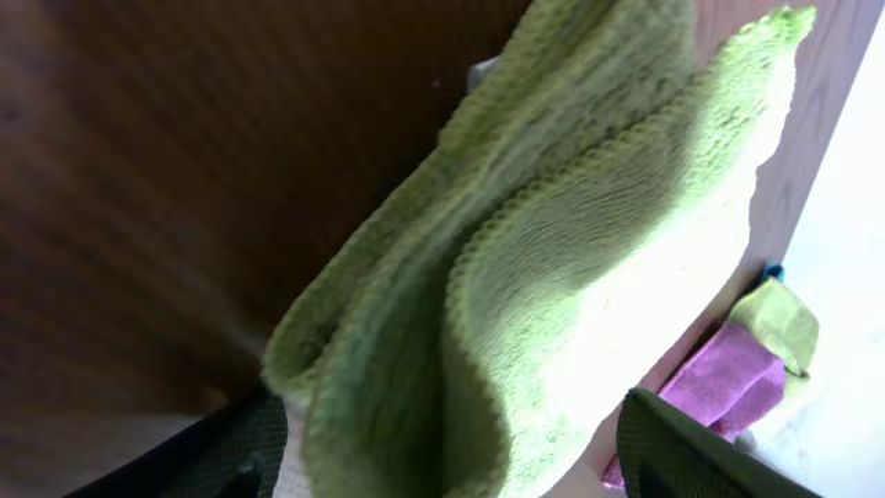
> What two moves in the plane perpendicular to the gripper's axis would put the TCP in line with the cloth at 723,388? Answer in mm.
It's 244 millimetres to the right and 209 millimetres down.
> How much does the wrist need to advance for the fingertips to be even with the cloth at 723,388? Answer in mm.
227 millimetres from the fingertips.
